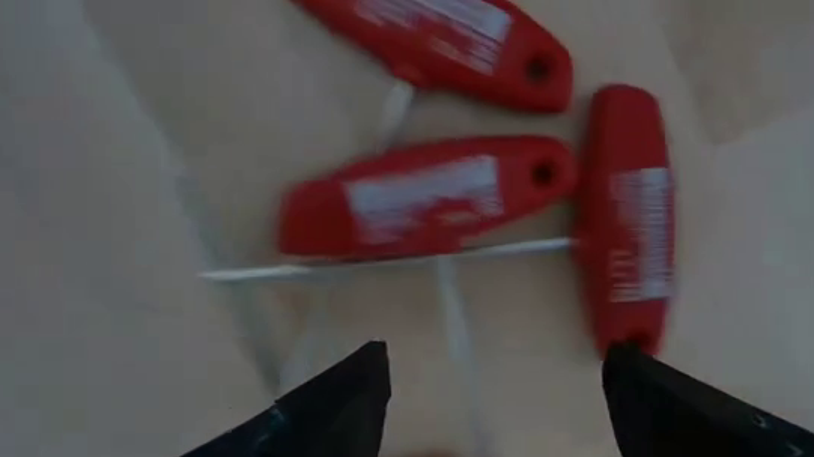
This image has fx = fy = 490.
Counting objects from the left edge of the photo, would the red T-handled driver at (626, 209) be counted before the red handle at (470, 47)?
no
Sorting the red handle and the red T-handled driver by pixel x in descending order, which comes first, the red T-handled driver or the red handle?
the red T-handled driver
